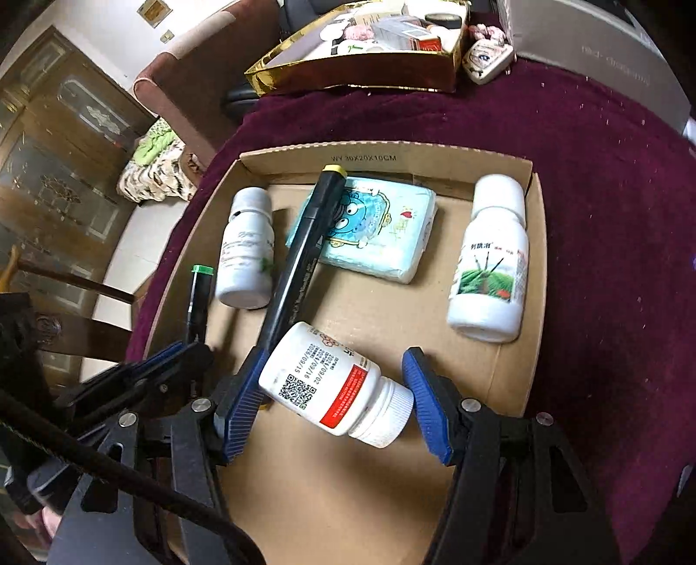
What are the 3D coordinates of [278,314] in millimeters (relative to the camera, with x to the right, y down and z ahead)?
(-29, 14, 134)

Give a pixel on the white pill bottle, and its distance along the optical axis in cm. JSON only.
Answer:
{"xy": [335, 385], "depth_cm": 8.9}

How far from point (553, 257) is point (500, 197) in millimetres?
52

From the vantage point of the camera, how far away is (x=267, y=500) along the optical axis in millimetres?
121

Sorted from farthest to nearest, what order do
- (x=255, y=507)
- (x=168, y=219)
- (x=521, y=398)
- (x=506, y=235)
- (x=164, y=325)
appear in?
(x=168, y=219) > (x=164, y=325) > (x=255, y=507) > (x=506, y=235) > (x=521, y=398)

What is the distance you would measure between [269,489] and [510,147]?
27.5cm

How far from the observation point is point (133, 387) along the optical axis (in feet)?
0.327

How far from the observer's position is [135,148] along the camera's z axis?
5.761ft

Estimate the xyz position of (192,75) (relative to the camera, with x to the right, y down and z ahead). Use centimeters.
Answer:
(-59.1, -87.3, 73.3)

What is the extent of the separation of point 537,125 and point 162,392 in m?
0.310

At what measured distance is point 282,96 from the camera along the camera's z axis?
0.807 feet

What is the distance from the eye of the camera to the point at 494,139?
0.482ft

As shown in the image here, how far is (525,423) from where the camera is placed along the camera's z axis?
0.063 metres

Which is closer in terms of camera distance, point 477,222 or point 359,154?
point 477,222

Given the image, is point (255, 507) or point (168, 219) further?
point (168, 219)

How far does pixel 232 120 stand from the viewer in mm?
1017

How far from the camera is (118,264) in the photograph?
6.265 feet

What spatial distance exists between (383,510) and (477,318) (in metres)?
0.107
